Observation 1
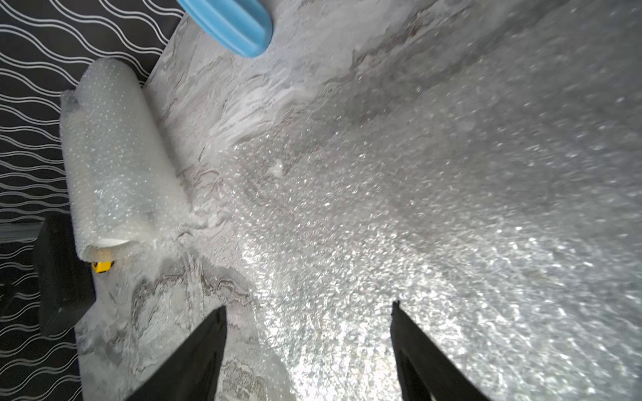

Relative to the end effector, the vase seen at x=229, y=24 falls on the left.
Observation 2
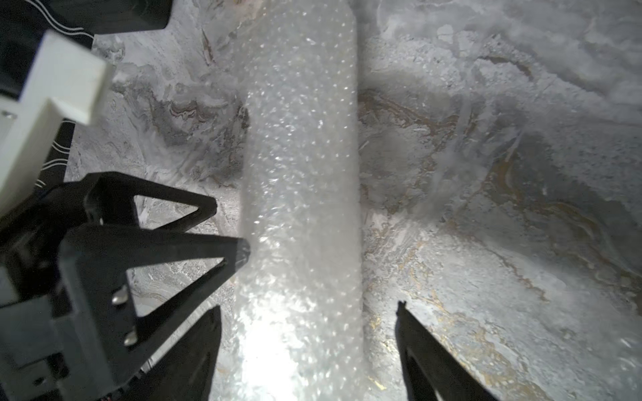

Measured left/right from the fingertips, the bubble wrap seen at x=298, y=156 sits 11mm to the left.
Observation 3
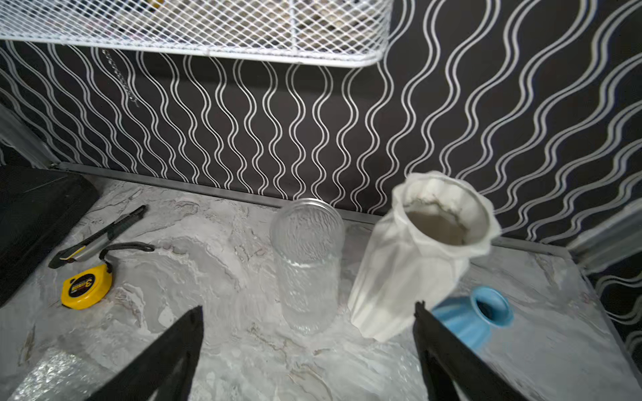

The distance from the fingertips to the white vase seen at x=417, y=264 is 106mm.
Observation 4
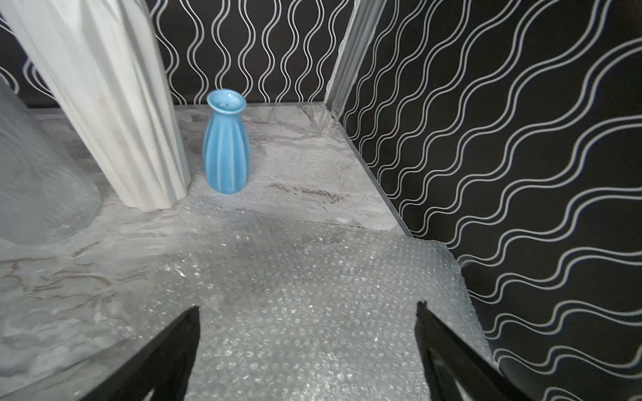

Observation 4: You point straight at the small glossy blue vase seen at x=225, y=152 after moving 102mm to the left and 15mm up.
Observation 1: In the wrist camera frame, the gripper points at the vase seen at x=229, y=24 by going up.
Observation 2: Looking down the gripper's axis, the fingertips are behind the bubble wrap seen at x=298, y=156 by 89mm.
